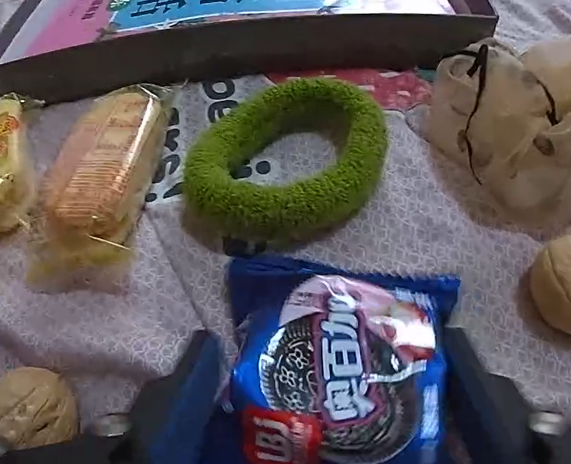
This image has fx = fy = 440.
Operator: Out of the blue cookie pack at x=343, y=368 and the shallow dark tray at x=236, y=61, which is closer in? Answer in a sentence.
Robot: Weighing the blue cookie pack at x=343, y=368 against the shallow dark tray at x=236, y=61 for camera distance, the nearer is the blue cookie pack.
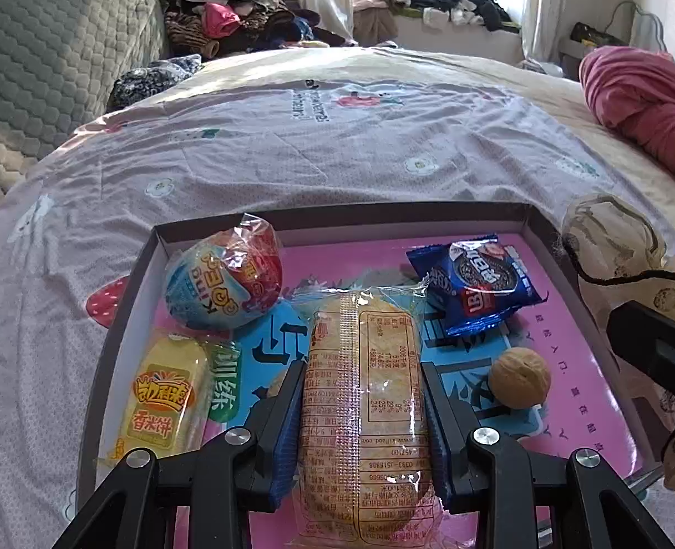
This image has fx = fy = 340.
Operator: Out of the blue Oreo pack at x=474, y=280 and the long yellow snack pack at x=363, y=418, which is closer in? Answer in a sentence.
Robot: Weighing the blue Oreo pack at x=474, y=280 against the long yellow snack pack at x=363, y=418 for camera distance, the nearer is the long yellow snack pack.
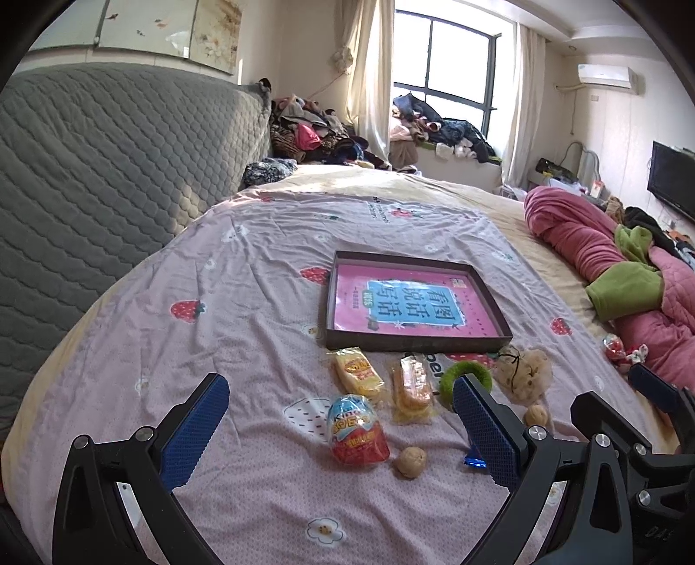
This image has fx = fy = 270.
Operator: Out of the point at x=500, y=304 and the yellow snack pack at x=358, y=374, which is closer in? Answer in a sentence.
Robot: Weighing the point at x=500, y=304 against the yellow snack pack at x=358, y=374 for camera distance, the nearer is the yellow snack pack at x=358, y=374.
